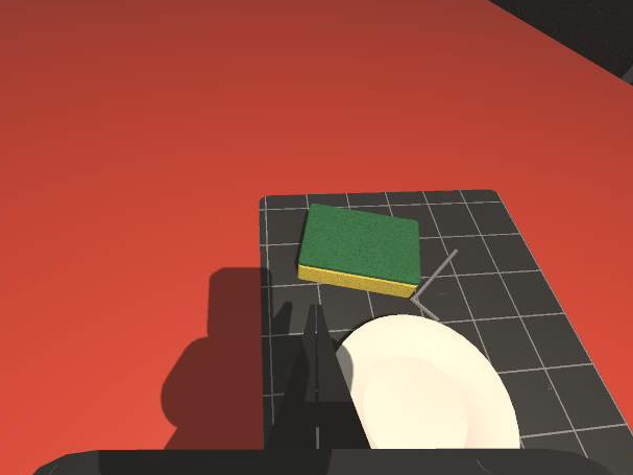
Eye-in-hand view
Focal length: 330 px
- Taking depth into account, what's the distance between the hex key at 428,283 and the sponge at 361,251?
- The 3D distance between the hex key at 428,283 and the sponge at 361,251 comes to 75 millimeters.
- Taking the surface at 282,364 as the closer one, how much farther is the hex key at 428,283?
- The camera's distance to the hex key at 428,283 is greater than its distance to the surface at 282,364 by 50 millimeters.
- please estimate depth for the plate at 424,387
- The plate at 424,387 has a depth from the camera of 257 millimeters.
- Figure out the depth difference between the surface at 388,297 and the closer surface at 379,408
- The depth of the surface at 388,297 exceeds that of the surface at 379,408 by 58 millimeters.
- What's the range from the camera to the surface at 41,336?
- In camera coordinates, the surface at 41,336 has a depth of 256 millimeters.
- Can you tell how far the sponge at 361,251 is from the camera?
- Looking through the camera, the sponge at 361,251 is about 291 millimeters away.
